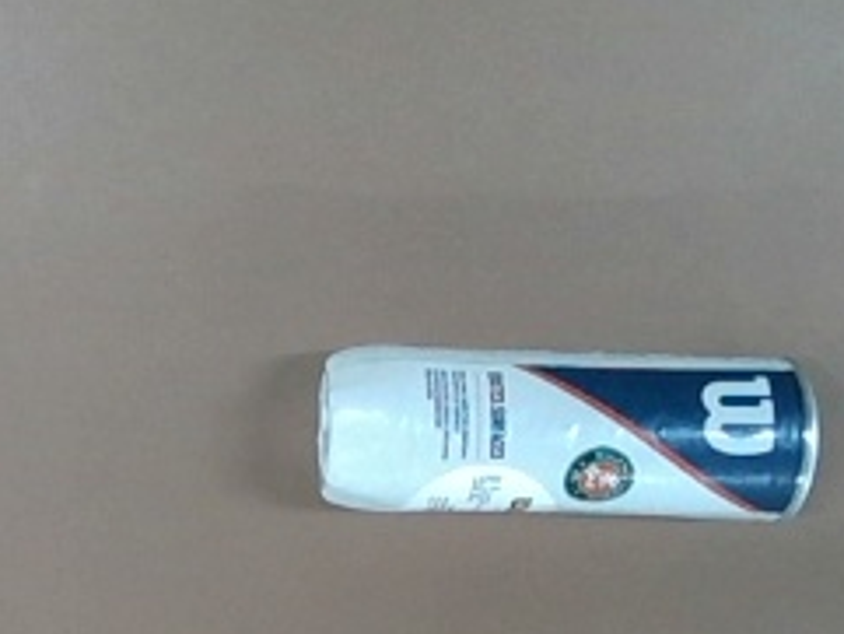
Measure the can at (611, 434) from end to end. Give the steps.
Physical span ≈ 22.0 cm
Edge pixels: (320, 426), (817, 440)
Apparent span = √((817 - 320)² + (440 - 426)²) = 497 px
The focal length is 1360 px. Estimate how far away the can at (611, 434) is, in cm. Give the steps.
Depth = focal length · physical span / apparent span = 1360 · 22.0 / 497 = 60.2 cm
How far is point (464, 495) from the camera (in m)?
0.597
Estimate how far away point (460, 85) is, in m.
0.630
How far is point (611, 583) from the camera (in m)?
0.673
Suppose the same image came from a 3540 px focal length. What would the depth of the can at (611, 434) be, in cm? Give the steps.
Depth = focal length · physical span / apparent span = 3540 · 22.0 / 497 = 156.7 cm
